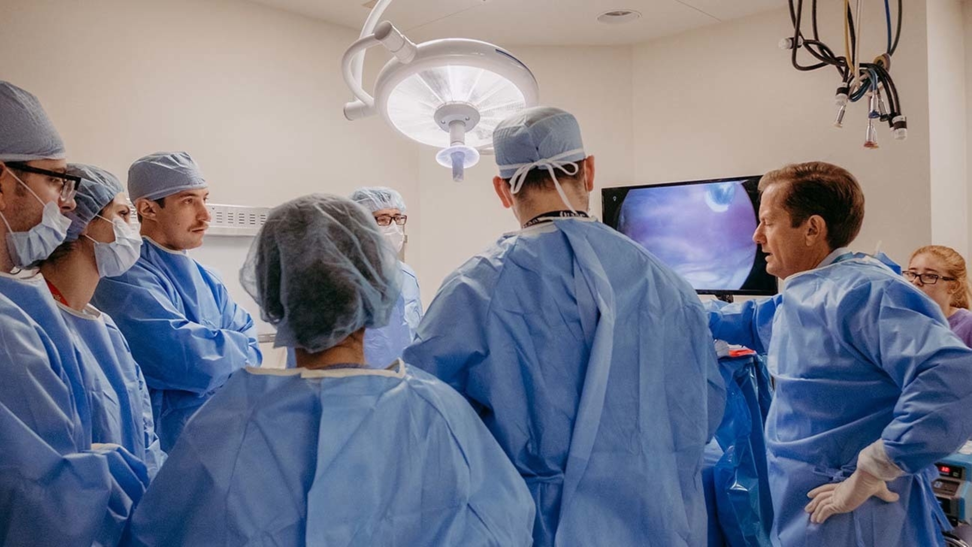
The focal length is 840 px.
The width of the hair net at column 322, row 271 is 0.8 feet.
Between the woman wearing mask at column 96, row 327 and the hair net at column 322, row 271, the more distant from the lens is the woman wearing mask.
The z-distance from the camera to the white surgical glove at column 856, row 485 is 5.8 feet.
